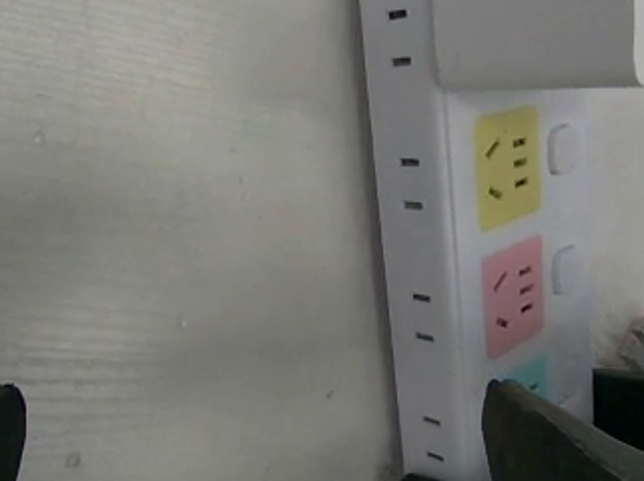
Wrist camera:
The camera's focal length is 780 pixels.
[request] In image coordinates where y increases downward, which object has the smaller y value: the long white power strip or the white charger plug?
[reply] the white charger plug
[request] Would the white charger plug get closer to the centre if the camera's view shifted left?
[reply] no
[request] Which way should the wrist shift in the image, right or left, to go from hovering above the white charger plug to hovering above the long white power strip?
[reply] left
